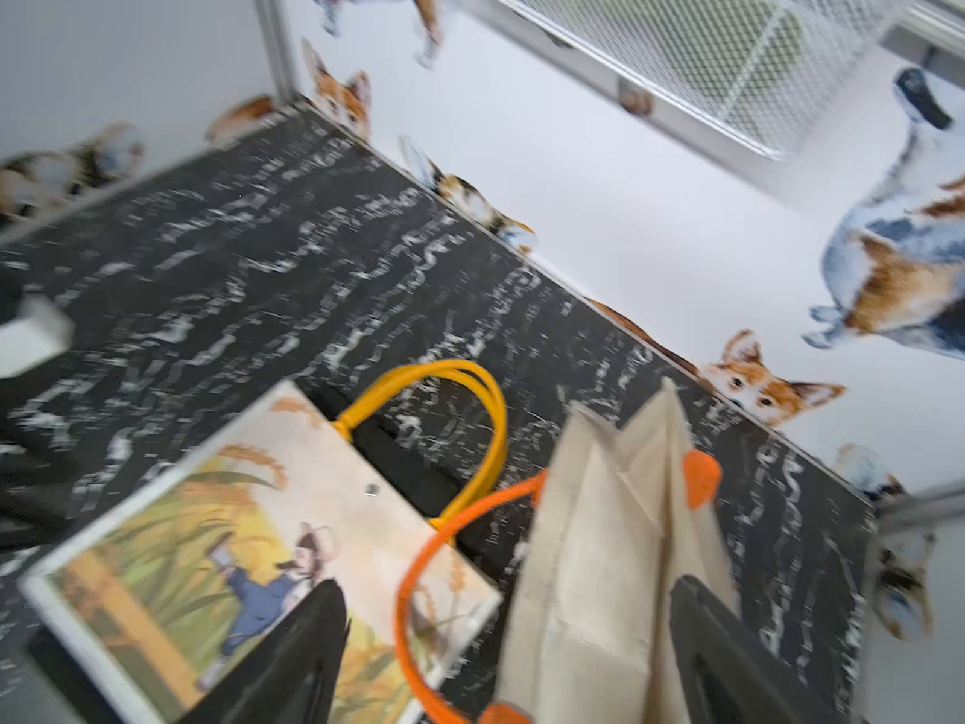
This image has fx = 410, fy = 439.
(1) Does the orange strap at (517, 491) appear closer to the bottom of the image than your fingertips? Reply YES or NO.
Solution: NO
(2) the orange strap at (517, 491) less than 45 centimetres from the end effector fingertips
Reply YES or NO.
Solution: YES
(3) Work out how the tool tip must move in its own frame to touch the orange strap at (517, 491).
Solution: right: 0.4 centimetres, down: 19.7 centimetres, forward: 24.8 centimetres
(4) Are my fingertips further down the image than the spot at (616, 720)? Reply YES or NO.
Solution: NO
